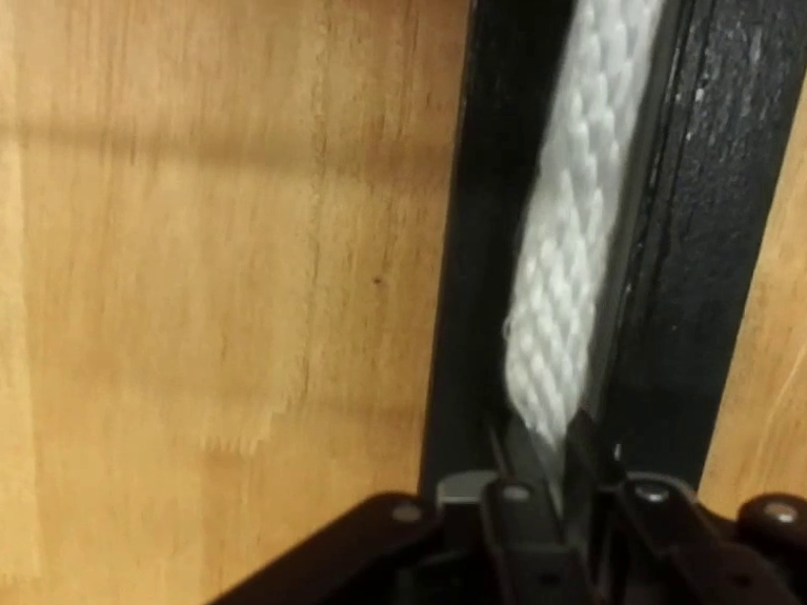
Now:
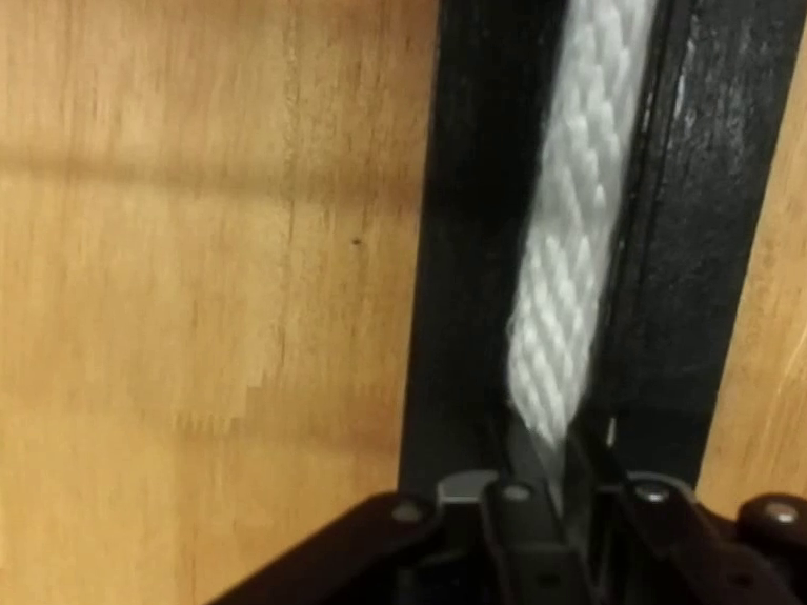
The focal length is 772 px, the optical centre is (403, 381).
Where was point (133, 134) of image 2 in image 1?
[168, 180]
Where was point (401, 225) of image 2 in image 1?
[419, 265]
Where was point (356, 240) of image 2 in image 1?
[376, 279]
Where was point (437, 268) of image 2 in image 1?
[458, 325]
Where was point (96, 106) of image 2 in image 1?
[134, 155]
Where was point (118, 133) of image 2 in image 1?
[154, 179]
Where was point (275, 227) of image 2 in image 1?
[301, 267]
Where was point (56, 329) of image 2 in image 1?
[93, 359]
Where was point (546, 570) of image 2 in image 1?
on the gripper
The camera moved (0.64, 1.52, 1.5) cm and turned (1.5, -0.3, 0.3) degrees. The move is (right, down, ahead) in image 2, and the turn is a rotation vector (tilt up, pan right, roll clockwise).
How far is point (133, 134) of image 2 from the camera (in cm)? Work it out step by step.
Same point in image 1: (168, 180)
Lens distortion: small
Corrected for the turn = (168, 180) rotated by (-1.5, 0.3, -0.3) degrees = (173, 203)
Parallax in y = 203 − 134 = 69 px
Pixels from centre = 203 − 381 = -178 px
Depth = (focal length × move down − pixels from centre × move ahead) / parallax = (772 × 1.52 − (-178) × 1.5) / 69 = (1173.44 − (-267)) / 69 = 1440.44 / 69 = 20.9 cm
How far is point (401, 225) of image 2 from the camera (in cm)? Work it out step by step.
Same point in image 1: (419, 265)
Lens distortion: small
Corrected for the turn = (419, 265) rotated by (-1.5, 0.3, -0.3) degrees = (422, 285)
Parallax in y = 285 − 225 = 60 px
Pixels from centre = 285 − 381 = -96 px
Depth = (focal length × move down − pixels from centre × move ahead) / parallax = (772 × 1.52 − (-96) × 1.5) / 60 = (1173.44 − (-144)) / 60 = 1317.44 / 60 = 22.0 cm
